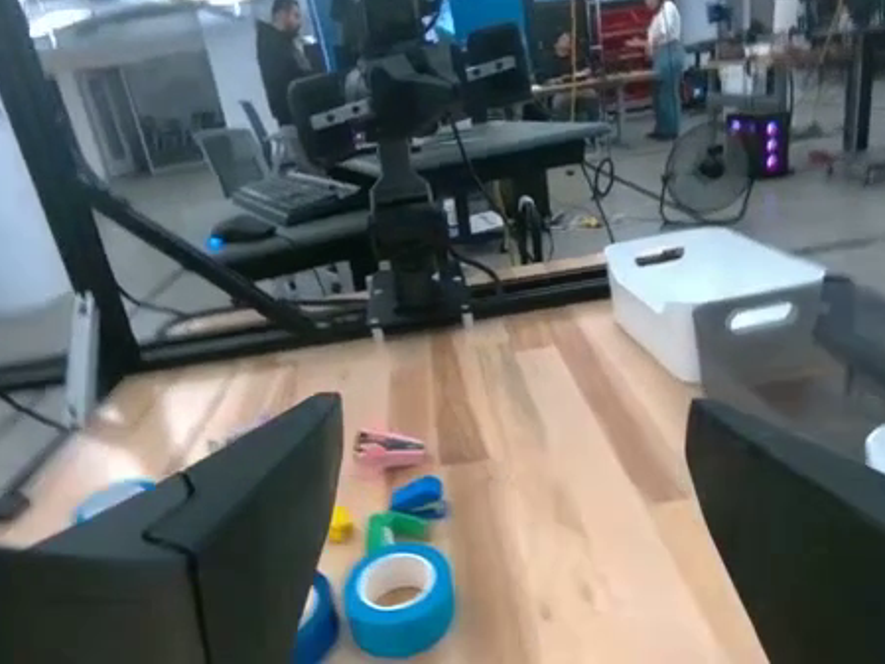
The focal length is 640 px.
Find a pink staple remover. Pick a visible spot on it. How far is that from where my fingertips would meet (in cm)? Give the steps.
Where the fingertips would meet: at (519, 422), depth ≈ 10.9 cm
Pink staple remover: at (387, 450), depth ≈ 50.2 cm
Forward = object depth − fingertip depth = 50.2 − 10.9 = 39.3 cm
Right of the fingertips ≈ -6.5 cm
Down from the fingertips ≈ 8.9 cm
Straight-line distance = √(forward² + right² + down²) = √(39.3² + (-6.5)² + 8.9²) = 40.8 cm
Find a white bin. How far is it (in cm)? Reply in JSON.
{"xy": [716, 308], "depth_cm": 51.9}
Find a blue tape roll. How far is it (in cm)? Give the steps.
Position in the image: (397, 631)
Edge pixels: (344, 608), (452, 593)
Size in pixels = √((452 − 344)² + (608 − 593)²) = 109 px
Physical size ≈ 5.8 cm
Depth = focal length × physical size / size in pixels = 640 × 5.8 / 109 = 34.1 cm
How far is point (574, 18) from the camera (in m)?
4.238
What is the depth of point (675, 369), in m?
0.572
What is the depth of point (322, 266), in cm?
104.8
